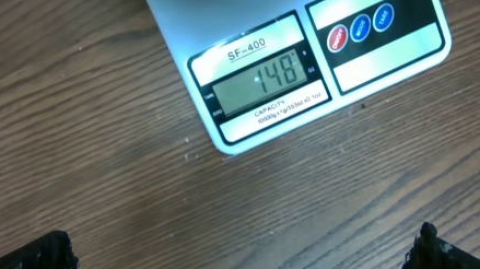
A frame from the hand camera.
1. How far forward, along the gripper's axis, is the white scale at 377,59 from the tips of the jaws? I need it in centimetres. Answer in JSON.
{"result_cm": 13.2}
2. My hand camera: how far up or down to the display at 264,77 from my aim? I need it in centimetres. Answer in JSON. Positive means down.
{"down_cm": -0.8}
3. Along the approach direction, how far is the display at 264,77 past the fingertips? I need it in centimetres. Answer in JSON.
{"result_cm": 12.6}
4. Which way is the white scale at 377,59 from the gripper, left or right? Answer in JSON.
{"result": "right"}
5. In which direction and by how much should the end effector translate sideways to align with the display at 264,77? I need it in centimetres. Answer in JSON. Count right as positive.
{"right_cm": 0.9}
